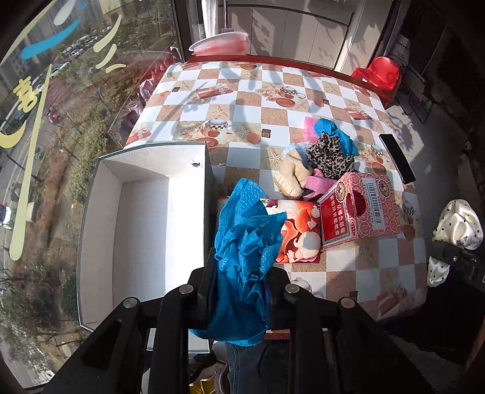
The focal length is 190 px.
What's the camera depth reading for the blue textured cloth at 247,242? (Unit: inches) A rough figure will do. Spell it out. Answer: three inches
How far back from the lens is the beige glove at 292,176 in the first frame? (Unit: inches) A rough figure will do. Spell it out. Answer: eleven inches
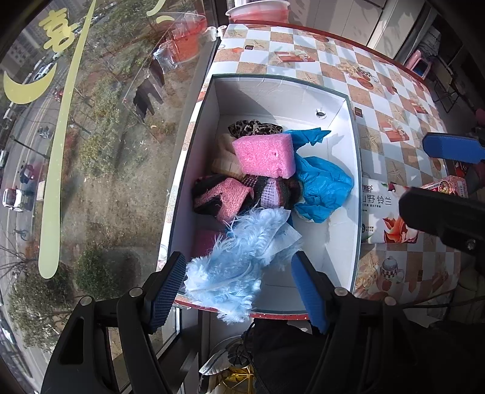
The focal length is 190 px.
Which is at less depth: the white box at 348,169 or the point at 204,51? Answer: the white box at 348,169
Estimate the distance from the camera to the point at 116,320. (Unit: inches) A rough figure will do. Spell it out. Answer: two inches
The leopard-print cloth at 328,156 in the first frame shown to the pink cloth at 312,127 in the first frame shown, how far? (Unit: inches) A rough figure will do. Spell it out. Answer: five inches
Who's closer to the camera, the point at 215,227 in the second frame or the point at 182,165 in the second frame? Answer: the point at 182,165 in the second frame
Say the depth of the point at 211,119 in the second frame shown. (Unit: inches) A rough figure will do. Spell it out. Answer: ten inches
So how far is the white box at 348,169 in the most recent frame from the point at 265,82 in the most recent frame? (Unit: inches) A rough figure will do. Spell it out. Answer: seven inches
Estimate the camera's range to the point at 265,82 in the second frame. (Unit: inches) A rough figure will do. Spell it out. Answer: nine inches
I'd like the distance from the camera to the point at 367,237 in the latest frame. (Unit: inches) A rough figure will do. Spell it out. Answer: eight inches
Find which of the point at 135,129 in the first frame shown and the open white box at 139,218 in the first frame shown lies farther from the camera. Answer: the point at 135,129 in the first frame shown
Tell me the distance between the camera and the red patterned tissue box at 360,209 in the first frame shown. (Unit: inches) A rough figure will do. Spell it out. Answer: six inches
